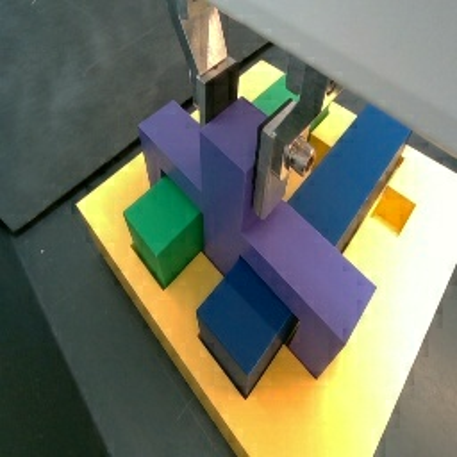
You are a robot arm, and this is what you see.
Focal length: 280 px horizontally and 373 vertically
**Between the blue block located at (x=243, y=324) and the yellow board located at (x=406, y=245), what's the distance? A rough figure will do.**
Approximately 5 inches

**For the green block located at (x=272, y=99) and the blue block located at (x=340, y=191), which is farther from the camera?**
The green block

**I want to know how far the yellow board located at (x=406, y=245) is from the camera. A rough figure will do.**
Approximately 8 inches

